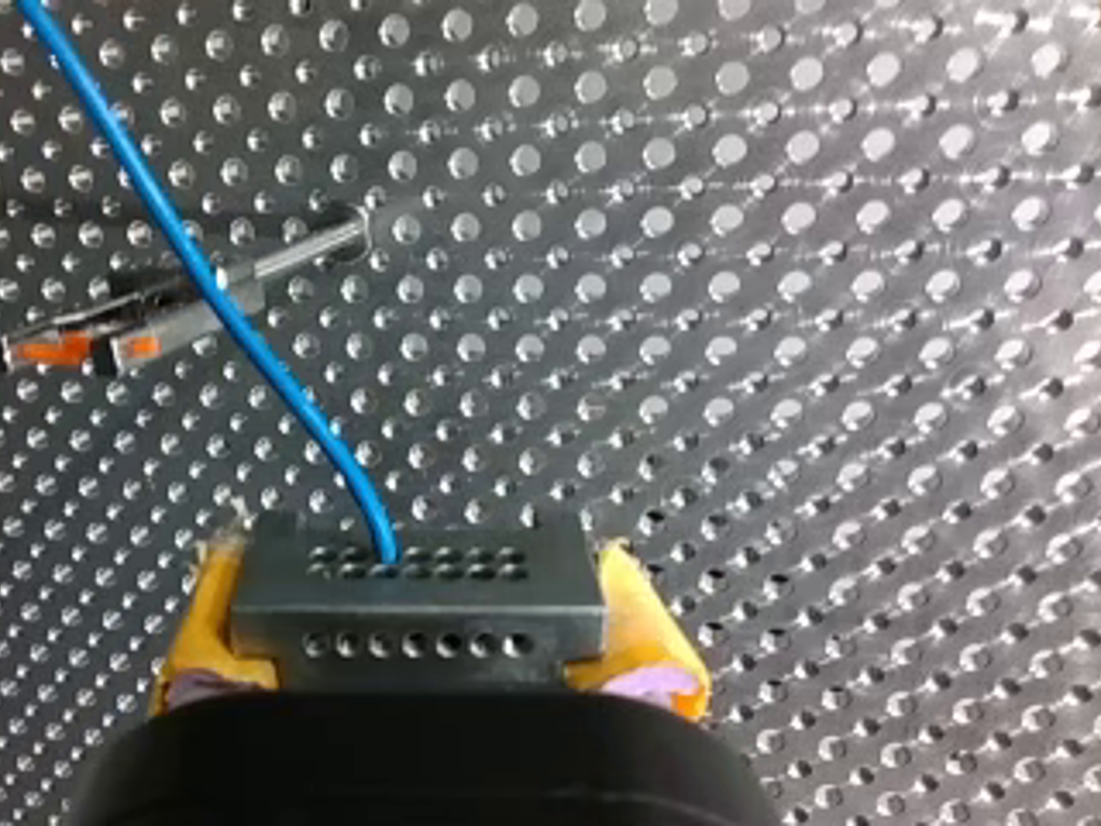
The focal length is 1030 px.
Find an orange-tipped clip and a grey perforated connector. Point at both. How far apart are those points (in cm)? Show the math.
Orange-tipped clip: at (80, 349), depth ≈ 20.2 cm
Grey perforated connector: at (418, 583), depth ≈ 11.6 cm
Gap across the image ≈ 7.3 cm
Depth gap = 20.2 - 11.6 = 8.6 cm
Total distance = √(gap across the image² + depth gap²) = √(7.3² + 8.6²) = 11.3 cm
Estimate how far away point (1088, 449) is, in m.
0.301
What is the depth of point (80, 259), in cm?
38.2
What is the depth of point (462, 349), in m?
0.349
